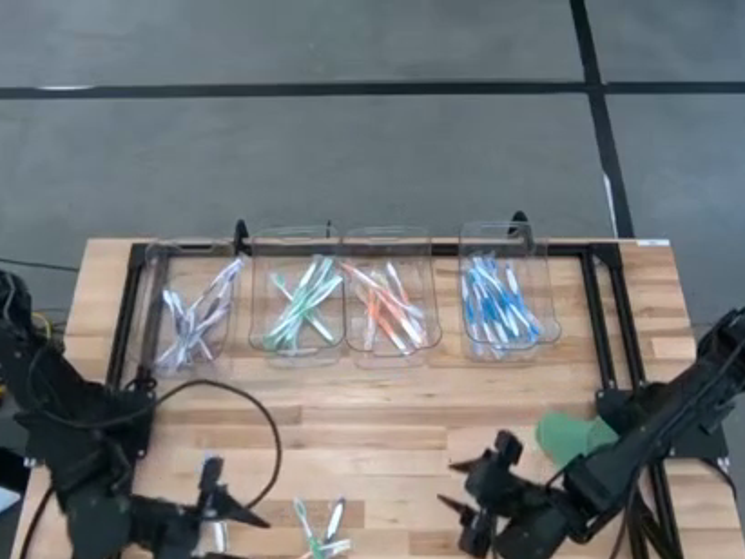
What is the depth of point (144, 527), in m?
0.676
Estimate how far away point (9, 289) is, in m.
0.710
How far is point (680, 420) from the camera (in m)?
0.652
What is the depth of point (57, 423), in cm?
68.1
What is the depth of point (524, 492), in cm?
76.8
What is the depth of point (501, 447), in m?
0.825
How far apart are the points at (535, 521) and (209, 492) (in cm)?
39.2
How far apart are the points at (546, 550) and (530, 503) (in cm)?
9.1
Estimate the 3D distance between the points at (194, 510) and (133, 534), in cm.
7.3
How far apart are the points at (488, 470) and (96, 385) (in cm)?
60.7
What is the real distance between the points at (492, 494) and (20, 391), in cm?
59.2
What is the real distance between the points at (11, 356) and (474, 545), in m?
0.621
